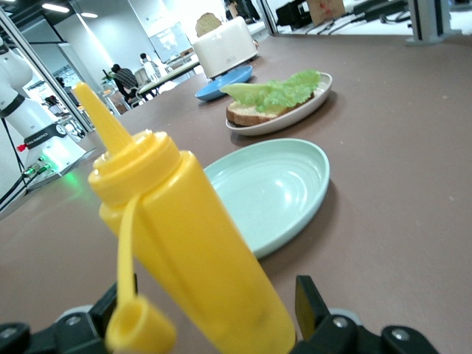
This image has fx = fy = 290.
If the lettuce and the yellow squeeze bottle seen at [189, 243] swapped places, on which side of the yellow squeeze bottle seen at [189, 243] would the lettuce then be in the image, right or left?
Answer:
Left.
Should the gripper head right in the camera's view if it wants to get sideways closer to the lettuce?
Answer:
Yes.
